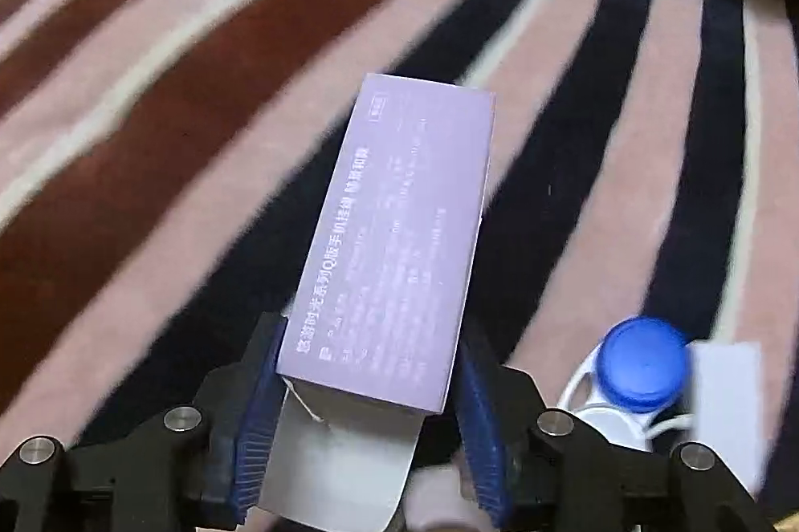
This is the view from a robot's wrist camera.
From this photo, how wide is the purple cardboard box?
1) 0.7 inches
2) 1.3 inches
Answer: 2)
Measure the purple cardboard box at (377, 306) to the round blue cap at (641, 367), straight line.
1) 17.9 inches
2) 6.1 inches
3) 3.5 inches
4) 10.4 inches
Answer: 3)
